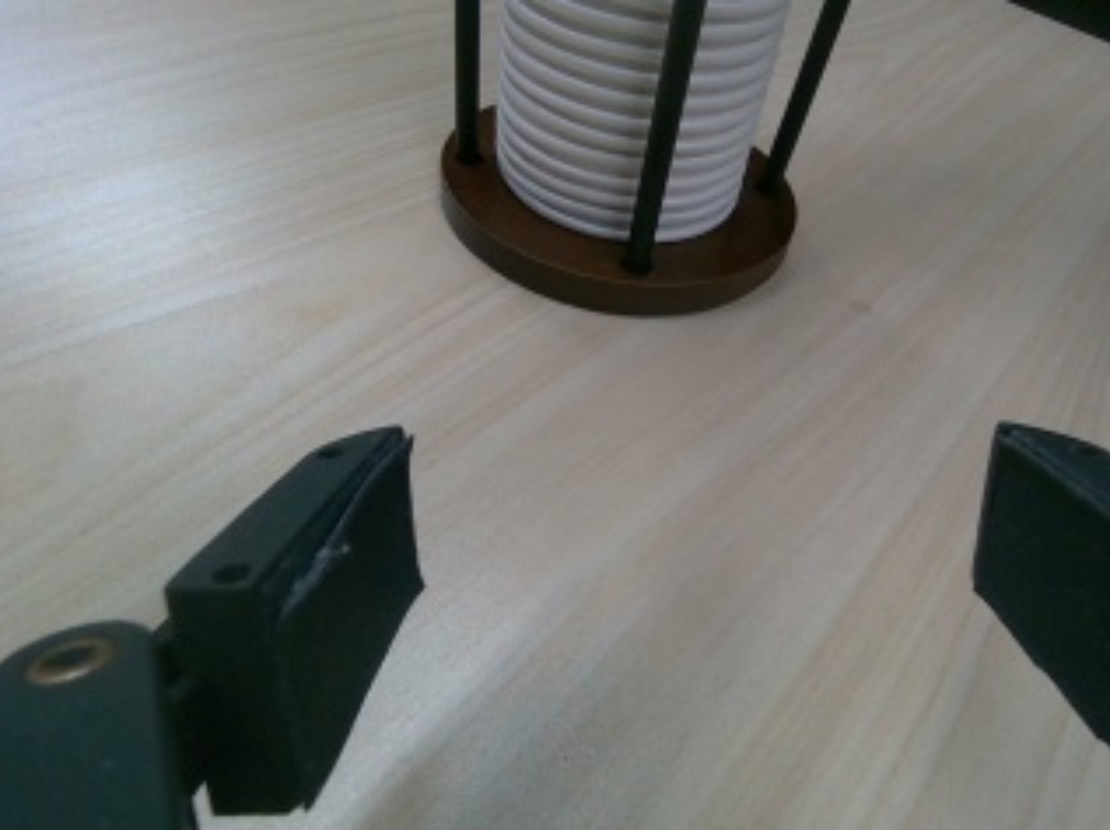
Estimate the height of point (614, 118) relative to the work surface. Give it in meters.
0.045
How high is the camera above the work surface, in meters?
0.129
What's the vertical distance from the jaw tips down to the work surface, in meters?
0.043
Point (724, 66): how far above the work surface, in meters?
0.060
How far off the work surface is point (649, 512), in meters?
0.000
